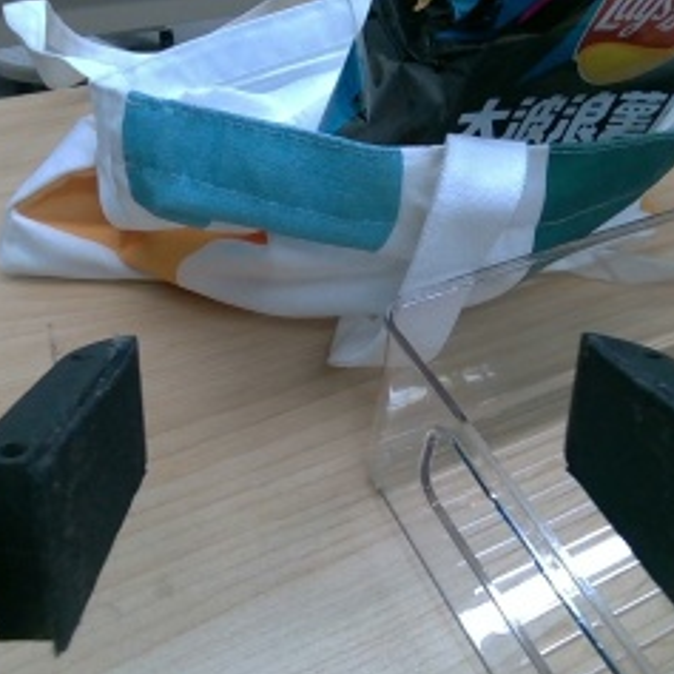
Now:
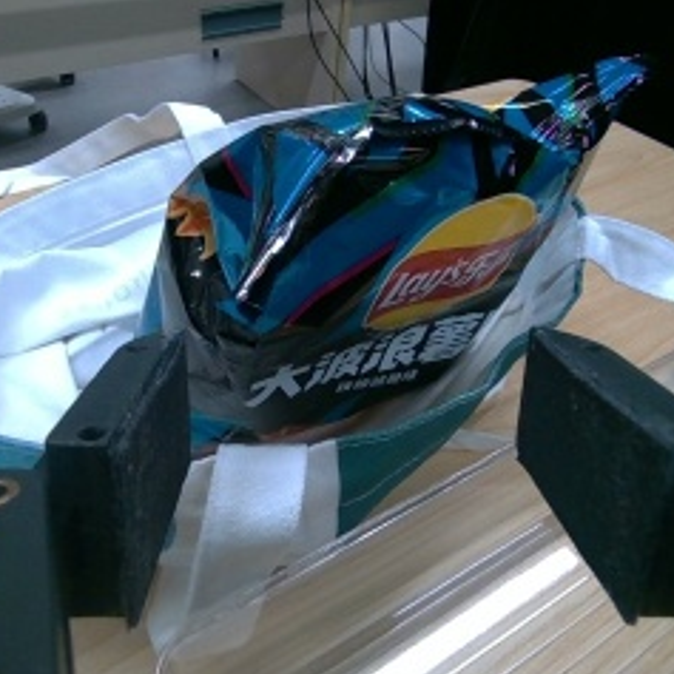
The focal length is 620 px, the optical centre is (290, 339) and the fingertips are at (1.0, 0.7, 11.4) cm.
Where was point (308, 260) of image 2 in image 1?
out of view
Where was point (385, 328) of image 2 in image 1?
[584, 77]
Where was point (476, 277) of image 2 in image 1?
out of view
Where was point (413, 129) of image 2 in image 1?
out of view
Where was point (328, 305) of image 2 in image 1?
[555, 11]
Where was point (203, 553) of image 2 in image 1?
[437, 217]
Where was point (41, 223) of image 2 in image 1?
[214, 61]
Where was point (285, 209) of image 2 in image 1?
out of view
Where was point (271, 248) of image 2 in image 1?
out of view
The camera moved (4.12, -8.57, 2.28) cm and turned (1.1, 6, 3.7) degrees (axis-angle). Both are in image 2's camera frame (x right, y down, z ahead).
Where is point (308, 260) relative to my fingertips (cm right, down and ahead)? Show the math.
Match in image 1: out of view, so can't triangulate
Estimated depth ≈ 15.1 cm
Right of the camera = (x - centre x) · depth / focal length = (308 - 290) · 15.1 / 620 = 0.4 cm
Down from the camera = (y - centre y) · depth / focal length = (260 - 339) · 15.1 / 620 = -1.9 cm
Offset = (right, down, depth) - fingertips = (0.4, -1.9, 15.1) - (1.0, 0.7, 11.4) = (-0.6, -2.6, 3.7) cm
Between the fingers? no
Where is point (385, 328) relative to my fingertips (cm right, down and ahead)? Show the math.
Match in image 1: (584, 77)
Lens distortion: small
With the camera's turn undone = (584, 77) rotated by (-1.1, -6, -3.7) degrees = (490, 86)
Disparity in y = 86 - 328 = -242 px
Pixels from centre = 86 - 339 = -253 px
Depth = (focal length · move down - pixels from centre · move ahead) / disparity = (620 · (-8.57) - (-253) · 2.28) / (-242) = (-5313.4 - (-576.84)) / (-242) = -4736.56 / (-242) = 19.6 cm
Right of the camera = (x - centre x) · depth / focal length = (385 - 290) · 19.6 / 620 = 3.0 cm
Down from the camera = (y - centre y) · depth / focal length = (328 - 339) · 19.6 / 620 = -0.3 cm
Offset = (right, down, depth) - fingertips = (3.0, -0.3, 19.6) - (1.0, 0.7, 11.4) = (2.0, -1.0, 8.2) cm
Between the fingers? no
